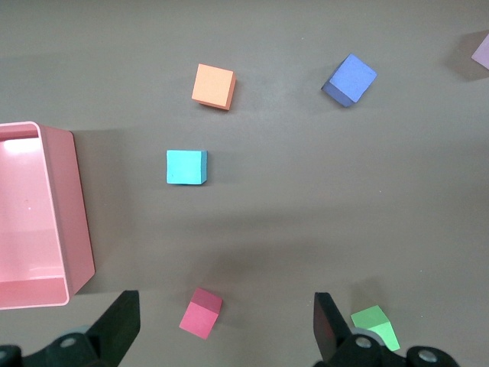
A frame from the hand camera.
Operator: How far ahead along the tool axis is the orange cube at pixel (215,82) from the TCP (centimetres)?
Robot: 35.7
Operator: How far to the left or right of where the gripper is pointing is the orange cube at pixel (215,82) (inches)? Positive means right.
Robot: -1.7
